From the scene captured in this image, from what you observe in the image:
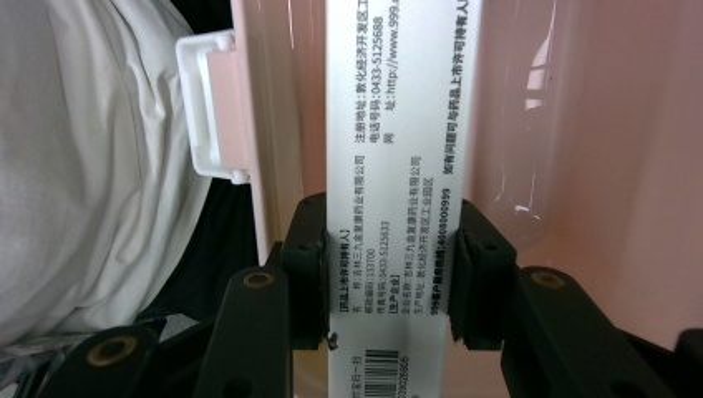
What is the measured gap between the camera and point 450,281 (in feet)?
0.283

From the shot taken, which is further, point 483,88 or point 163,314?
point 163,314

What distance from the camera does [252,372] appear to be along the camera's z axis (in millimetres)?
49

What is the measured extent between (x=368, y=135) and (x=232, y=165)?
0.145ft

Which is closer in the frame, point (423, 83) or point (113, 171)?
point (423, 83)

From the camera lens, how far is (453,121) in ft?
0.254

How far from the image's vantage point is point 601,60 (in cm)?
18.9

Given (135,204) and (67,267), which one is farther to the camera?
(135,204)

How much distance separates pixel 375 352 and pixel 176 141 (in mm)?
238

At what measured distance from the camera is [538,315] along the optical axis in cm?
6.0

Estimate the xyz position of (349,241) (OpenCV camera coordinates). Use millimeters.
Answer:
(0, 10, 84)

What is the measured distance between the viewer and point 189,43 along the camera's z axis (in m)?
0.115

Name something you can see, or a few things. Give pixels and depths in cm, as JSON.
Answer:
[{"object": "white printed carton", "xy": [398, 166], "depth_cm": 8.0}]

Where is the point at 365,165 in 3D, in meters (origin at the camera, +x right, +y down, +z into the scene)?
(0.003, -0.007, 0.080)

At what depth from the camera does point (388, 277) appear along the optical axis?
0.283ft

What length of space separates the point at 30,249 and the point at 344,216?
227 millimetres

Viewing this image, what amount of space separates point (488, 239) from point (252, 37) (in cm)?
7.8

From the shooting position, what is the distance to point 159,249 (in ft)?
0.976
